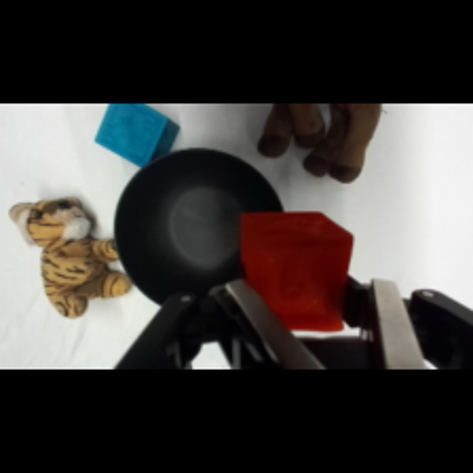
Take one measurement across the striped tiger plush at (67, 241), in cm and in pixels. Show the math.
Actual span: about 12.2 cm
Edge pixels: (48, 200), (94, 298)
Apparent span = sqrt((94 - 48)^2 + (298 - 200)^2) = 108 px
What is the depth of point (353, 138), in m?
0.253
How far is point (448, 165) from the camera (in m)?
0.291
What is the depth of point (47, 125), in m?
0.296
